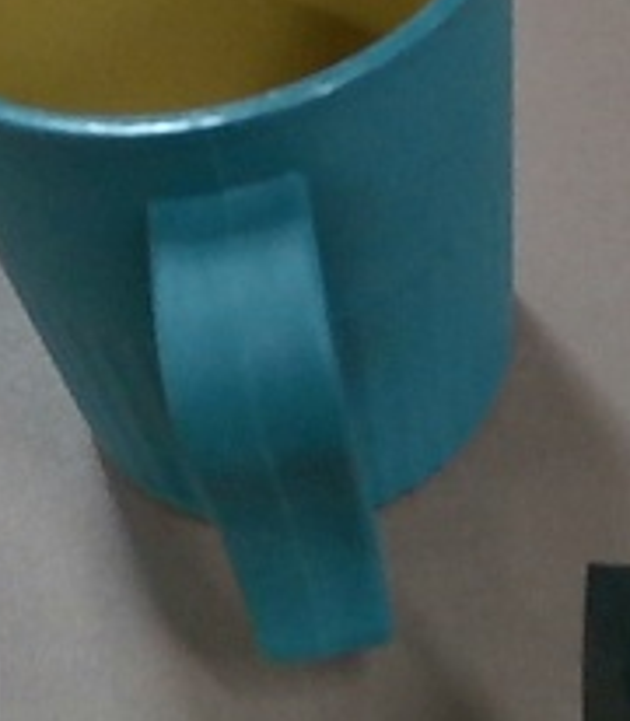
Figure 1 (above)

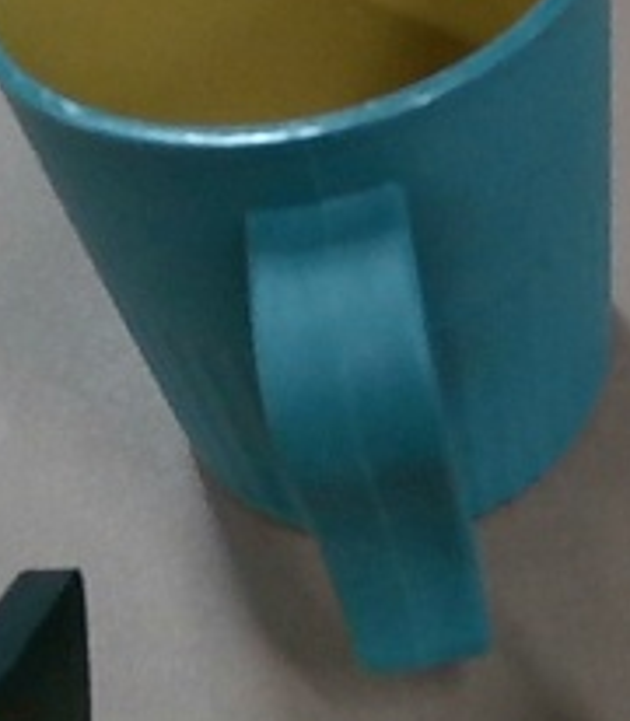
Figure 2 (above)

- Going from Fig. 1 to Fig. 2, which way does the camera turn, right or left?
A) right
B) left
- B
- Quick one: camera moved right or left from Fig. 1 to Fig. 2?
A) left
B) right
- A
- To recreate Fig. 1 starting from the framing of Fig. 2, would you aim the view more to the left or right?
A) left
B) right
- B
